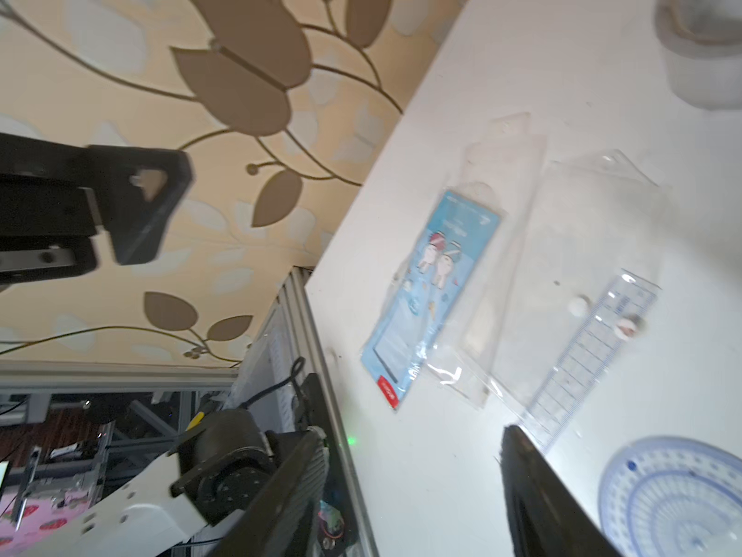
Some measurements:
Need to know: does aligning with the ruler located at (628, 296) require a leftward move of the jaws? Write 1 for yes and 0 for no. 0
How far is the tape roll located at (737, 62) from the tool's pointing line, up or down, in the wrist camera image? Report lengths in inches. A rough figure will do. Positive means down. -4
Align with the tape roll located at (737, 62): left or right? right
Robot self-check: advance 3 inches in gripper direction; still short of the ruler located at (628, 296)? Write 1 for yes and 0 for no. 1
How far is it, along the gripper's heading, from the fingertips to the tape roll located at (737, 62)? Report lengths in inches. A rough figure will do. 5
